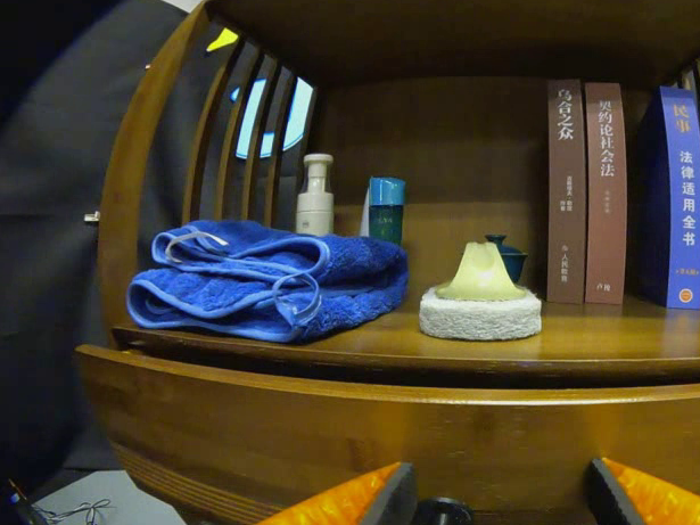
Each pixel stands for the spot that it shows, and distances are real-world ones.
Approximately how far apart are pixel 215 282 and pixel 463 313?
15.6 cm

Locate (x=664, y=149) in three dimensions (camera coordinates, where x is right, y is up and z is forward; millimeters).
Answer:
(280, 145, 251)

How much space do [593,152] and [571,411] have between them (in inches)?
11.72

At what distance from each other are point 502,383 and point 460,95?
499mm

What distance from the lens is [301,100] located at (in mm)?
566

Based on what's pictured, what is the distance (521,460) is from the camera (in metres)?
0.110

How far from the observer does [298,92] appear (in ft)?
1.653

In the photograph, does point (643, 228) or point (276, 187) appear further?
point (276, 187)

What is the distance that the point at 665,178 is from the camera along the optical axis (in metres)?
0.252

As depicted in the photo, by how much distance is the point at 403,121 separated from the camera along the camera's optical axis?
1.717 feet

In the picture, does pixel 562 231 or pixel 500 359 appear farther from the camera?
pixel 562 231

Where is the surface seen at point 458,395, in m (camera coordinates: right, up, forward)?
(0.038, -0.056, 0.125)

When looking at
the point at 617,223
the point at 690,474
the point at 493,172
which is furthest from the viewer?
the point at 493,172

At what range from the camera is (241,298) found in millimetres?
216

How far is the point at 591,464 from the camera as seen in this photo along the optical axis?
0.098 meters

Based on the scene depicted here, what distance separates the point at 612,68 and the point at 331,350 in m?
0.532

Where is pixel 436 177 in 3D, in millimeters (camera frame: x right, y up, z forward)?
(112, 138, 502)

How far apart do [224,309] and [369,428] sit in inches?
4.91

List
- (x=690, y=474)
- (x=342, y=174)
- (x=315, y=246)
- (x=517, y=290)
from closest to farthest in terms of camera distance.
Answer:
(x=690, y=474) < (x=517, y=290) < (x=315, y=246) < (x=342, y=174)

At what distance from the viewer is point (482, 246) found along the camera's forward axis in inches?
8.98

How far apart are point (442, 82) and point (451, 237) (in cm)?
28.1

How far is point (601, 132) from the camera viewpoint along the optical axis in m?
0.281

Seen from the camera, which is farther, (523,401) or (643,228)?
(643,228)
